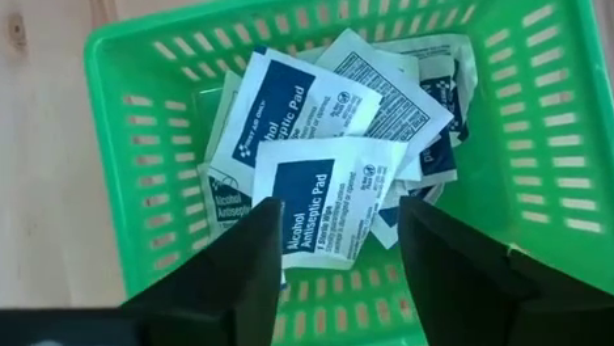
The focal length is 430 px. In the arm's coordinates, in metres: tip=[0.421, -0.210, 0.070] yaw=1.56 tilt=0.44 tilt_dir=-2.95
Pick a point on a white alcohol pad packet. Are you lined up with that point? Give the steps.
White alcohol pad packet: pixel (327, 176)
Going straight down, the gripper lands at: (349, 212)
Offset right in the image ~ -0.007 m
Offset up in the image ~ 0.012 m
Image right, in the arm's axes = (cos(yaw), sin(yaw)) = (cos(1.56), sin(1.56)) = (0.011, 1.000)
Image up, in the arm's axes = (-sin(yaw), cos(yaw)) = (-1.000, 0.011)
Move = offset right * image right + offset up * image up = -0.007 * (0.011, 1.000) + 0.012 * (-1.000, 0.011) = (-0.012, -0.007) m
Goal = tip + move = (0.421, -0.210) + (-0.012, -0.007) = (0.409, -0.217) m
Length of the move = sqrt((-0.012)**2 + (-0.007)**2) = 0.014 m
Lined up (within 0.02 m)? 0.014 < 0.02, so yes
